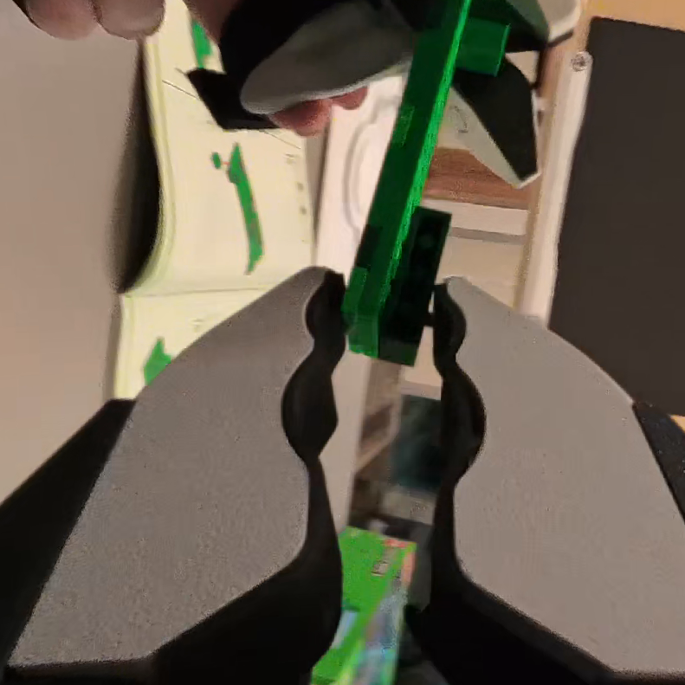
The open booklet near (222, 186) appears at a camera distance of 34.4 cm.
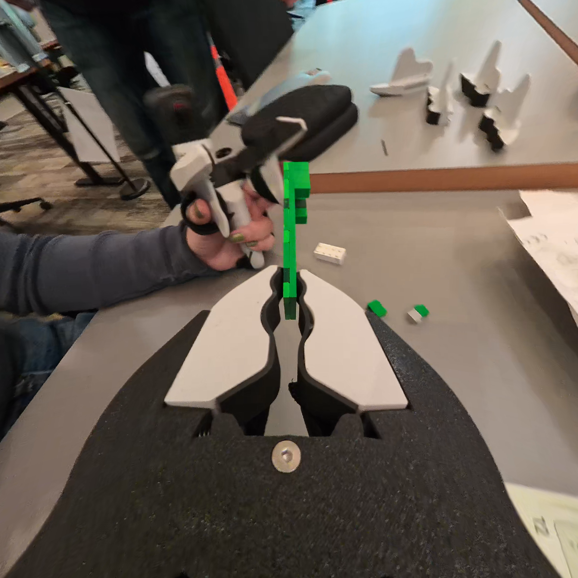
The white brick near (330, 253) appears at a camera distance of 27.2 cm.
